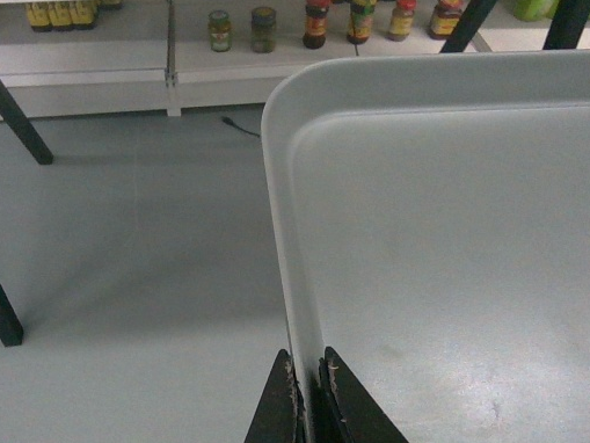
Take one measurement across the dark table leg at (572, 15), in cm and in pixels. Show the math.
Actual size ≈ 4.9 cm
Opposite edges: (556, 9), (585, 21)
Size in pixels = √((585 − 556)² + (21 − 9)²) = 31 px
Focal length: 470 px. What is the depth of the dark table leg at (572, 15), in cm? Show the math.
Distance = focal length × actual size ÷ size in pixels = 470 × 4.9 ÷ 31 = 74.3 cm
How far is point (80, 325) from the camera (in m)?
1.01
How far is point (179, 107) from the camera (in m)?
1.38
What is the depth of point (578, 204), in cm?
13.4
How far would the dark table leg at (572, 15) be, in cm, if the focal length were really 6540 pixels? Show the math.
Distance = focal length × actual size ÷ size in pixels = 6540 × 4.9 ÷ 31 = 1033.7 cm
